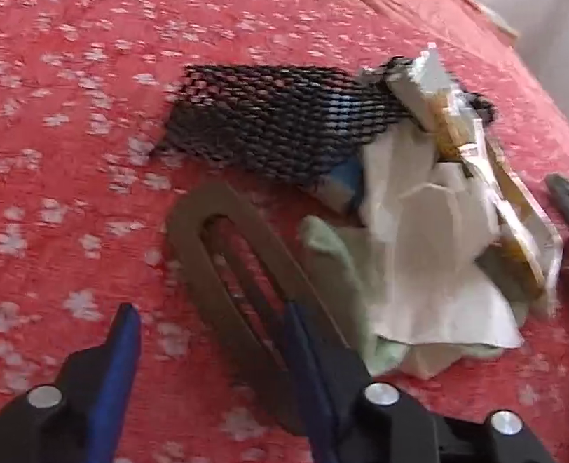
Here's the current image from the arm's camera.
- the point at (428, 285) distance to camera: 15.0 centimeters.
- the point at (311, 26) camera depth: 33.4 centimeters.
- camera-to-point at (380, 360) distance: 14.2 centimeters.
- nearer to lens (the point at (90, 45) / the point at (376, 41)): The point at (90, 45).
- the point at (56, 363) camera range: 11.8 centimeters.
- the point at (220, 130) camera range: 18.6 centimeters.
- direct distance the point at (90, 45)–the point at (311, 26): 18.8 centimeters.
